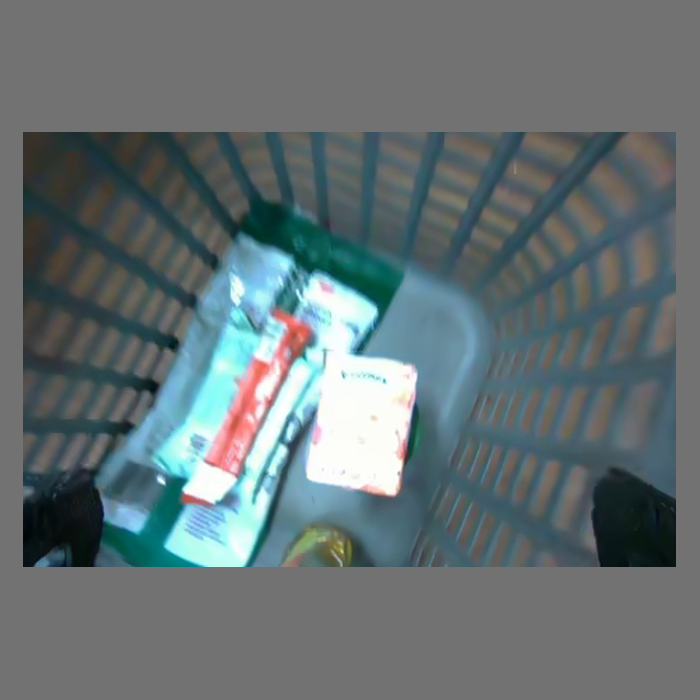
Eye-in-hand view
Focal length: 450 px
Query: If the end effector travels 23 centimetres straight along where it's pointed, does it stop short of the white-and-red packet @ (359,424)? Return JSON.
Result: {"estimate": false}
